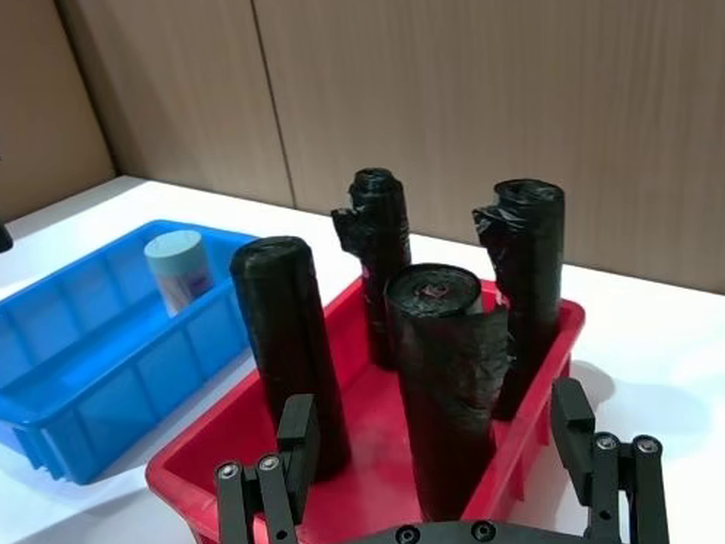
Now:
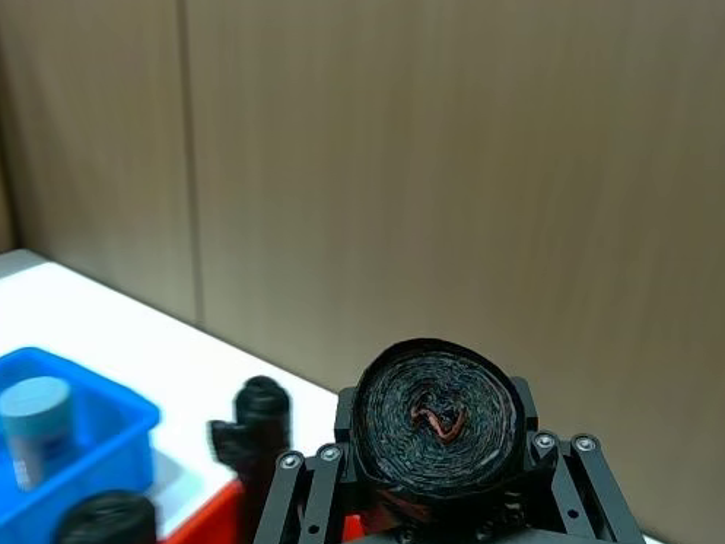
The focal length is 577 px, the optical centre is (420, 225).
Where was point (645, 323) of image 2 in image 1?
out of view
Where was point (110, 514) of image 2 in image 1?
[272, 247]
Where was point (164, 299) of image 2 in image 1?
[258, 190]
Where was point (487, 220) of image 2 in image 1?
[556, 20]
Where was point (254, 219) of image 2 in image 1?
[331, 85]
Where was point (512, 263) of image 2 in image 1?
[585, 57]
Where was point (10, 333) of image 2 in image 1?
hidden
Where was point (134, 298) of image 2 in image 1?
[231, 196]
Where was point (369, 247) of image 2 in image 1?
[444, 81]
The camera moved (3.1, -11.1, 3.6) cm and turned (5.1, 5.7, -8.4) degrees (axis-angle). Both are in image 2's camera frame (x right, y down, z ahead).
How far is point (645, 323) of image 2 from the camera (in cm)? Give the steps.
In image 1: out of view, so can't triangulate
Depth ≈ 43.1 cm
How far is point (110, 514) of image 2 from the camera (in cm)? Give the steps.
In image 1: (272, 247)
Lens distortion: small
Corrected for the turn = (272, 247) rotated by (-5.1, -5.7, 8.4) degrees = (203, 273)
Disparity in y = 273 - 514 = -241 px
Pixels from centre = 273 - 225 = 48 px
Depth = (focal length * move down - pixels from centre * move ahead) / disparity = (577 * (-11.1) - 48 * 3.6) / (-241) = (-6404.7 - 172.8) / (-241) = -6577.5 / (-241) = 27.3 cm
